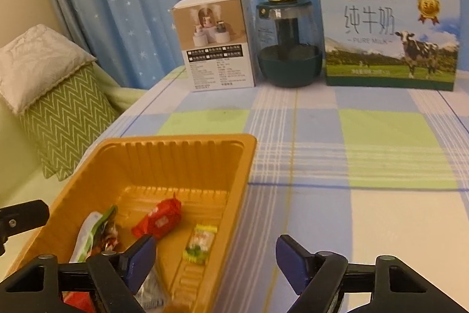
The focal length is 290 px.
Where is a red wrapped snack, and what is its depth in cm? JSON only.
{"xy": [160, 218], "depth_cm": 29.7}
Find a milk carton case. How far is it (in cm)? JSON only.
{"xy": [389, 34], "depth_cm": 38.7}
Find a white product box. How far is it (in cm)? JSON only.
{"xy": [218, 46], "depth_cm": 50.3}
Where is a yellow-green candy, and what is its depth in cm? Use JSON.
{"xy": [200, 243], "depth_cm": 27.8}
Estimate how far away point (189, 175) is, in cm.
34.8
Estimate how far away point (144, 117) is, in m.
0.537
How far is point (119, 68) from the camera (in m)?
1.307
